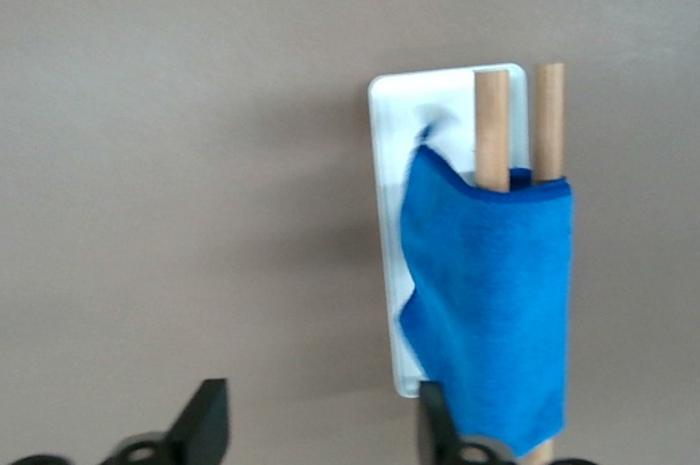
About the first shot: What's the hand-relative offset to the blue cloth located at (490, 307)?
7.9cm right, 1.5cm up and 9.9cm forward to reach the blue cloth located at (490, 307).
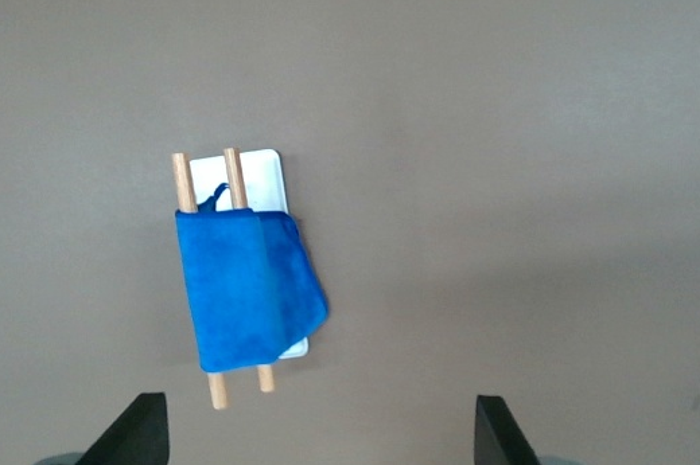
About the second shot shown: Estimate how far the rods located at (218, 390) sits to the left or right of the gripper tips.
Looks like 12.4cm left.
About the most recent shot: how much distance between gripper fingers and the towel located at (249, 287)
It's 34.0cm.
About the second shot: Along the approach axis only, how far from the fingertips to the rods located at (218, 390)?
That'd be 33.8cm.
